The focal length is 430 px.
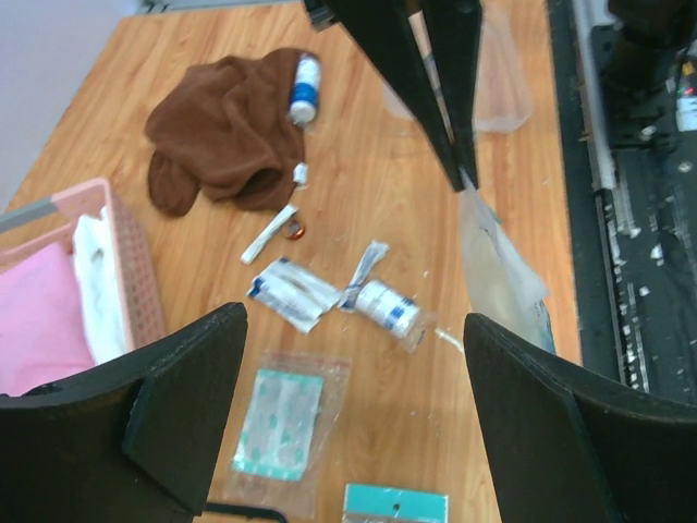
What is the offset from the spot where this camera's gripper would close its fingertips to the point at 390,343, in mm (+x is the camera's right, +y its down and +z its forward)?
(34, 54, 248)

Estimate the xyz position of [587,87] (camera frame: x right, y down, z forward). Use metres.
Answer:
(0.274, -0.209, 0.496)

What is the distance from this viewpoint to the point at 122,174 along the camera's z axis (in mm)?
564

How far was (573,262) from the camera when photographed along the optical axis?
421mm

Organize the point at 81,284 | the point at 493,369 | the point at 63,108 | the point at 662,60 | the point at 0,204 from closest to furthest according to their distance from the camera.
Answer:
the point at 493,369 < the point at 81,284 < the point at 662,60 < the point at 0,204 < the point at 63,108

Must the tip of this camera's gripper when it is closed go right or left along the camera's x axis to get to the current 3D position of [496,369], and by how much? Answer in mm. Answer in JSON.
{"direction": "right", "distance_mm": 39}

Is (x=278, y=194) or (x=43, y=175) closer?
(x=278, y=194)

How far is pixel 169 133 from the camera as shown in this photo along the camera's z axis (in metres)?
0.53

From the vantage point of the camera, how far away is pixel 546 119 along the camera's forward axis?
19.29 inches

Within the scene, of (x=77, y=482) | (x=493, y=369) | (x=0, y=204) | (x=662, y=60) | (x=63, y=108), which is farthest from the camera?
(x=63, y=108)

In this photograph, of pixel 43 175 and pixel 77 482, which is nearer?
pixel 77 482

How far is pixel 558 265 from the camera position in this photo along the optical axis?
0.41 meters

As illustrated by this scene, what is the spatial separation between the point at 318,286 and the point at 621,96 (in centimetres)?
40.1

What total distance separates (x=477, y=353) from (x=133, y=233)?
43.7 centimetres

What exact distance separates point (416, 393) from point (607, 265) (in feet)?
0.73

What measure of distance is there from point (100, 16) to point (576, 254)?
82.9cm

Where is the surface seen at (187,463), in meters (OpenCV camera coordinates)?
(-0.040, 0.048, 0.101)

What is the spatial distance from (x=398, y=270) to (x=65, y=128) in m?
0.56

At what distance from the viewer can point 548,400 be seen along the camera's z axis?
0.08 m

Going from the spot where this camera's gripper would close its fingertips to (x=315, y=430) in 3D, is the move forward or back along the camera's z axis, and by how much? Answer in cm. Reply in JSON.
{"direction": "forward", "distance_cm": 22.2}

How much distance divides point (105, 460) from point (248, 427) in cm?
33.9

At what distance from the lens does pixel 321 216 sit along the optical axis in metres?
0.48

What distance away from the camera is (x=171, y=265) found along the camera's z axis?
481 millimetres

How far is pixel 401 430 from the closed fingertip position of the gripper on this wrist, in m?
0.25

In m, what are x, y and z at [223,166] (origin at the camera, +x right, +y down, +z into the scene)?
(-0.157, -0.118, 0.506)

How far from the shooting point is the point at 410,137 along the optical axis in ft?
1.68

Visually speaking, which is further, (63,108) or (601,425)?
(63,108)
